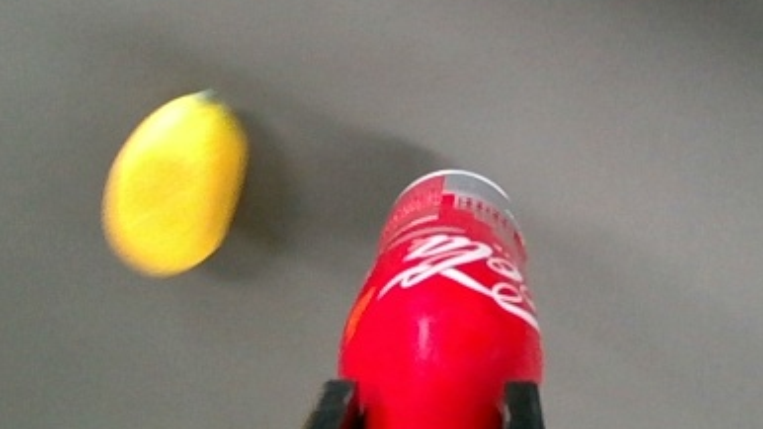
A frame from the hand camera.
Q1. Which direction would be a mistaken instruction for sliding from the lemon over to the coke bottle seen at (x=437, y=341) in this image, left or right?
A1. left

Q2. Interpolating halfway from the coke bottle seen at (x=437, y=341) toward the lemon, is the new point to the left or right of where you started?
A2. left

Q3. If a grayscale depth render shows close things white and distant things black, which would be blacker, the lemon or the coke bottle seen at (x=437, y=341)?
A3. the lemon

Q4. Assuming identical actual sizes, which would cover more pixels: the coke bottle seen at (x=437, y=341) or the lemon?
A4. the coke bottle

